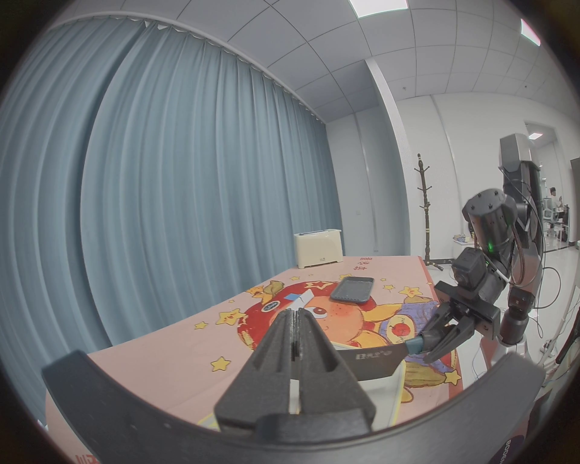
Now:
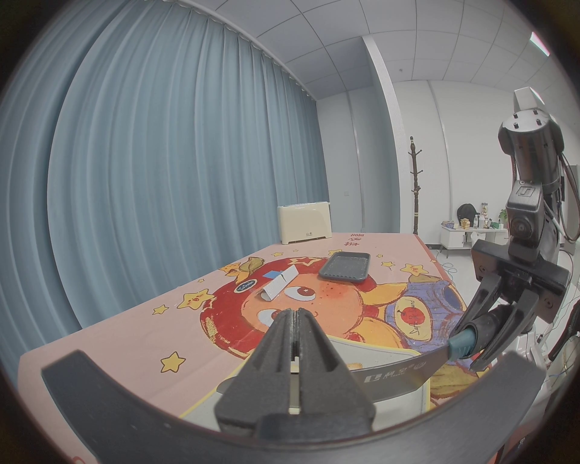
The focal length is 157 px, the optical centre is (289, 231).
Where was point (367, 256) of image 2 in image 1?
[372, 280]
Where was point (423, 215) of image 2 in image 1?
[434, 231]
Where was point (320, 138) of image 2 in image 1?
[330, 160]
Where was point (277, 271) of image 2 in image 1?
[296, 294]
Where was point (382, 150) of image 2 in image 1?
[391, 168]
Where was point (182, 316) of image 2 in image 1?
[221, 330]
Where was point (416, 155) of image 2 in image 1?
[424, 171]
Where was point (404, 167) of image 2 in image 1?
[411, 184]
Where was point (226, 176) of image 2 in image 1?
[245, 204]
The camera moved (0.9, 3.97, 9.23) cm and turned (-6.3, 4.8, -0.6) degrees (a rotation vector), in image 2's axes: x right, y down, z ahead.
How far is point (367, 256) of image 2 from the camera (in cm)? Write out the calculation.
Match in image 1: (372, 280)
Lens distortion: too large to triangulate
Estimated depth ≈ 41.4 cm
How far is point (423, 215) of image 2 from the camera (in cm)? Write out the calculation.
Match in image 1: (434, 231)
Lens distortion: too large to triangulate
Estimated depth ≈ 194.7 cm
